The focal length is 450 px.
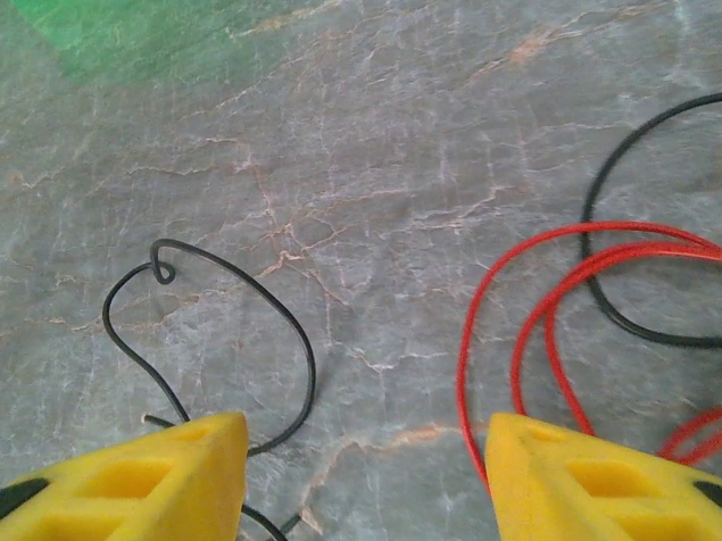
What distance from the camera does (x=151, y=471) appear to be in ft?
0.233

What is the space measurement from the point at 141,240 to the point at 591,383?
250 millimetres

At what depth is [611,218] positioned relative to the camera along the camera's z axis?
16.9 centimetres

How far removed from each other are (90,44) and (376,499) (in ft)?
1.324

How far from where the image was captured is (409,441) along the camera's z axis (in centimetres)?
17.5

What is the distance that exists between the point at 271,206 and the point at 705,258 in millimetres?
189

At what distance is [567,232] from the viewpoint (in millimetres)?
169

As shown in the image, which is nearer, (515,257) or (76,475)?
(76,475)

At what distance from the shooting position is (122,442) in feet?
0.756

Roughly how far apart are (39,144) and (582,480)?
421mm

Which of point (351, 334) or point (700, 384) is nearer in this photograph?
point (700, 384)

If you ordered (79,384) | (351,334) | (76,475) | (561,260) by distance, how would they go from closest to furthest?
(76,475) → (561,260) → (351,334) → (79,384)

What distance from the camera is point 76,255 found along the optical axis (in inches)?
11.41

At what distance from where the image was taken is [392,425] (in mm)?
179

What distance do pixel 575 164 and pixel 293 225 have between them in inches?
5.25

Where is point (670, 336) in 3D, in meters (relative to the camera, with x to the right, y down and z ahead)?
(0.105, 0.023, 0.149)

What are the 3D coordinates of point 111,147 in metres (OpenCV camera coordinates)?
(-0.174, -0.086, 0.309)

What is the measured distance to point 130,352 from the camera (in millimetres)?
244

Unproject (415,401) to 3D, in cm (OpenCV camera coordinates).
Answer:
(2.2, 5.3, 17.9)

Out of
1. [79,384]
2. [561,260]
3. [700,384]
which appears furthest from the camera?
[79,384]

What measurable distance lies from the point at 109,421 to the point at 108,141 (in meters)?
0.192

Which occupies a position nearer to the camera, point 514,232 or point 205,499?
point 205,499

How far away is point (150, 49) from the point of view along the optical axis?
12.84 inches
